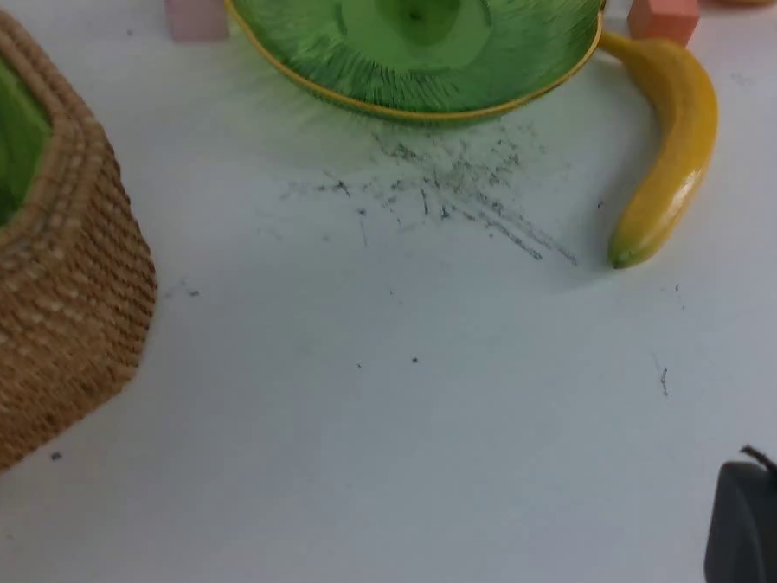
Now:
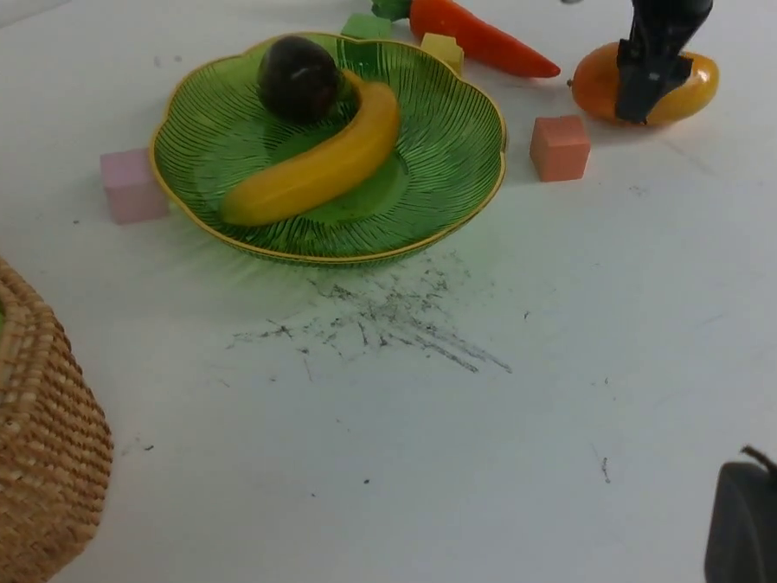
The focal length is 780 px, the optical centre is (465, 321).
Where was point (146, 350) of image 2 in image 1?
[195, 187]
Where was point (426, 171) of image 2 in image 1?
[510, 25]
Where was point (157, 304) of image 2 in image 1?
[209, 137]
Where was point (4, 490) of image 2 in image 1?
[44, 321]
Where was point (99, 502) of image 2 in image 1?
[140, 343]
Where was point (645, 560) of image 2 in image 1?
[692, 478]
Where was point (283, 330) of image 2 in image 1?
[341, 186]
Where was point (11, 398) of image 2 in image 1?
[55, 221]
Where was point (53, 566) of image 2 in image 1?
[88, 401]
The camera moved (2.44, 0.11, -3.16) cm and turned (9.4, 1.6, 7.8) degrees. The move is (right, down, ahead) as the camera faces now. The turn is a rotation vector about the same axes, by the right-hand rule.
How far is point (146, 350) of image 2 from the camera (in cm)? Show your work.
In image 1: (195, 187)
Lens distortion: small
Corrected for the turn = (195, 187) rotated by (-9.4, -1.6, -7.8) degrees = (166, 354)
Shift in x = 166 − 146 = 20 px
Pixels from centre = 166 − 465 = -299 px
Depth = (focal length × move right − pixels from centre × move ahead) / shift = (780 × 2.44 − (-299) × (-3.16)) / 20 = (1903.2 − 944.84) / 20 = 958.36 / 20 = 47.9 cm
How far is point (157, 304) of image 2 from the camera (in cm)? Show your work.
In image 1: (209, 137)
Lens distortion: small
Corrected for the turn = (209, 137) rotated by (-9.4, -1.6, -7.8) degrees = (177, 304)
Shift in x = 177 − 157 = 20 px
Pixels from centre = 177 − 465 = -288 px
Depth = (focal length × move right − pixels from centre × move ahead) / shift = (780 × 2.44 − (-288) × (-3.16)) / 20 = (1903.2 − 910.08) / 20 = 993.12 / 20 = 49.7 cm
